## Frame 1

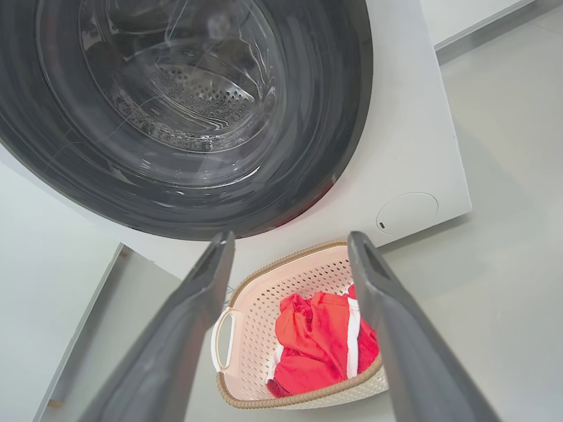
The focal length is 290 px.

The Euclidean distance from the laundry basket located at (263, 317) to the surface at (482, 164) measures 57.7 cm.
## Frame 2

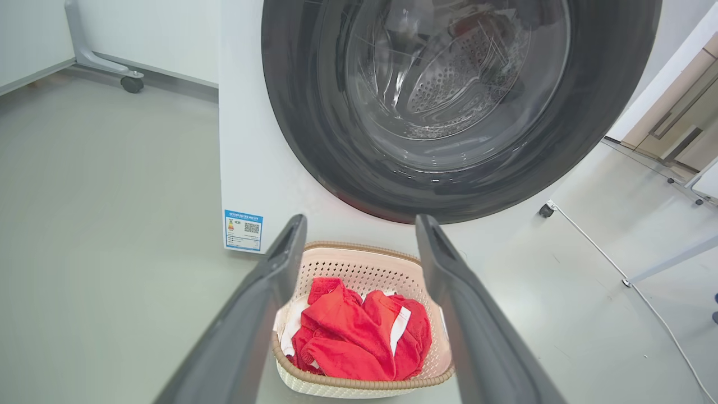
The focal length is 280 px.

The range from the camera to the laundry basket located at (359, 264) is 53.5 cm.
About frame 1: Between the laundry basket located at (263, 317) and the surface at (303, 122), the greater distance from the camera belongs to the laundry basket located at (263, 317).
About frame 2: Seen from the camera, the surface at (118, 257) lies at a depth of 51.8 cm.
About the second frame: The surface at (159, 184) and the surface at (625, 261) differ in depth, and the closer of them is the surface at (159, 184).
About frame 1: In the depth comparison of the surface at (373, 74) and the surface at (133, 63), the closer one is the surface at (373, 74).
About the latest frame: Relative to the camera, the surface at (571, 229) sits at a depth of 109.9 cm.
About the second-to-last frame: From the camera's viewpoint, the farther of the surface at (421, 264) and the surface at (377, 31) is the surface at (421, 264).
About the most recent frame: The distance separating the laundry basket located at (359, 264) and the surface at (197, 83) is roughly 109.9 cm.
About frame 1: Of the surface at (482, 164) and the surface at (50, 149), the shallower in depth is the surface at (50, 149).
